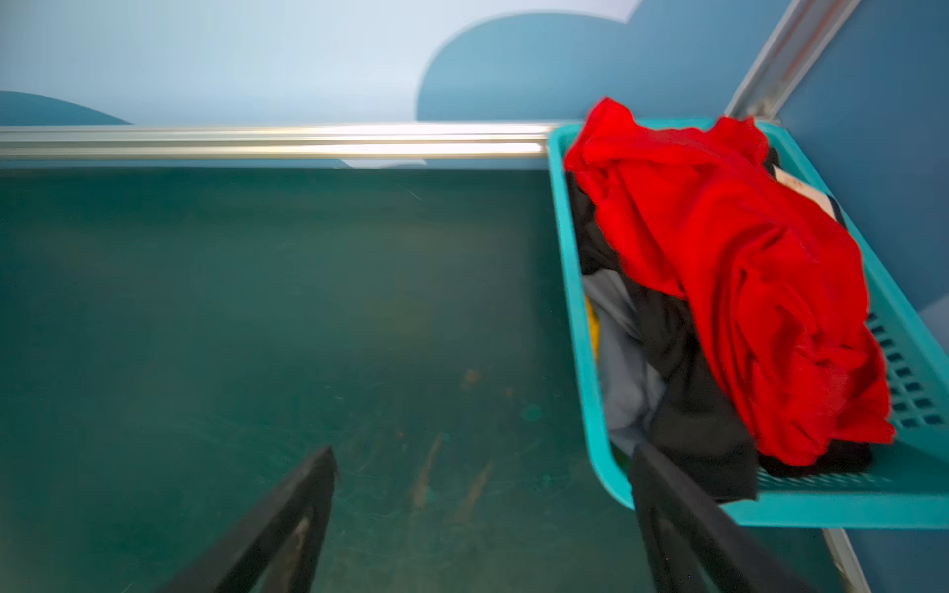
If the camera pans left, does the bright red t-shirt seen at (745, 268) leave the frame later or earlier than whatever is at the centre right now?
Earlier.
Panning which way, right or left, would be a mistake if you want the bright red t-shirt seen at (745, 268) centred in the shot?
Left.
